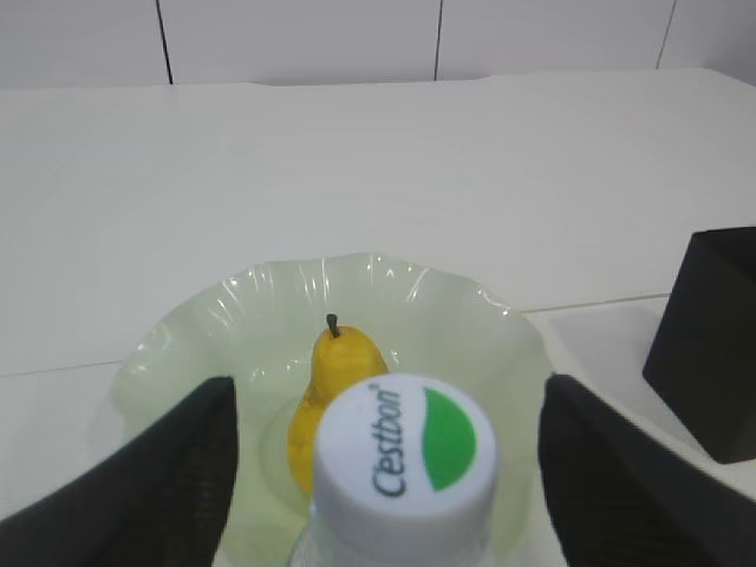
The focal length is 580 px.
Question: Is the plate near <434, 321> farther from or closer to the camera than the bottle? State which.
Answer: farther

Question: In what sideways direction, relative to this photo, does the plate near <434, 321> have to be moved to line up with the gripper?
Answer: left

